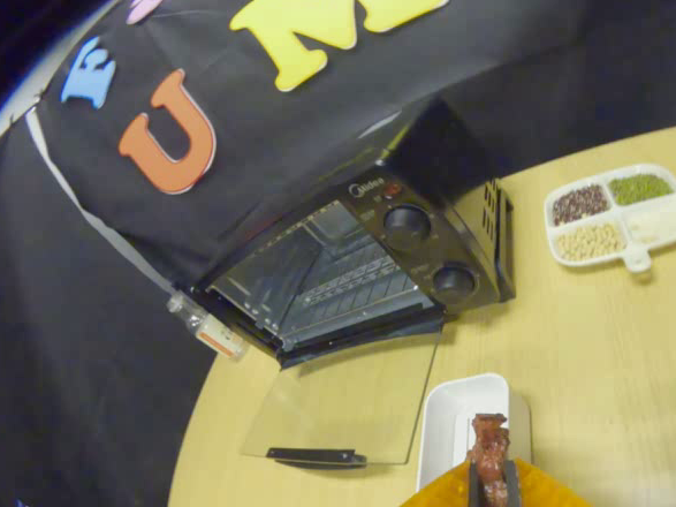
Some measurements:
Depth of the spot at pixel (x=600, y=476) from the viewer? Give it in centimetres. Number only. 15.3
Depth of the spot at pixel (x=296, y=443) from the viewer? Give it in centimetres. Number only. 40.5
Depth of the spot at pixel (x=346, y=163) from the viewer? Give it in centimetres. Number only. 34.6
Depth of the spot at pixel (x=349, y=499) from the viewer? Give it in centimetres. Number only. 29.1
Depth of the spot at pixel (x=534, y=206) from the viewer? Give it in centimetres. Number only. 44.9
Depth of the spot at pixel (x=609, y=93) from the viewer? Give it in centimetres. Number only. 44.7
I'm wondering how far the spot at pixel (x=296, y=443) is from the spot at pixel (x=600, y=476). Give it in centimetres. Number only. 35.2
